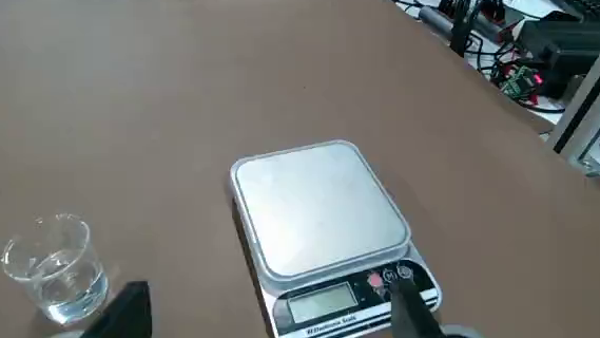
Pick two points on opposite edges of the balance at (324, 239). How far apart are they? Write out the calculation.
Physical size ≈ 14.8 cm
Edge pixels: (254, 264), (400, 212)
Apparent size = sqrt((400 - 254)^2 + (264 - 212)^2) = 155 px
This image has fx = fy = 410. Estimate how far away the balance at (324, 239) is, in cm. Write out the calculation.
Depth = focal length * physical size / apparent size = 410 * 14.8 / 155 = 39.1 cm
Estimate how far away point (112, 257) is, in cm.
37.8
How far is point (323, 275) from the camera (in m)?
0.346
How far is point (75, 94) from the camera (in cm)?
55.7
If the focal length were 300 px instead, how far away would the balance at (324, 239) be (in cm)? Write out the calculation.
Depth = focal length * physical size / apparent size = 300 * 14.8 / 155 = 28.6 cm
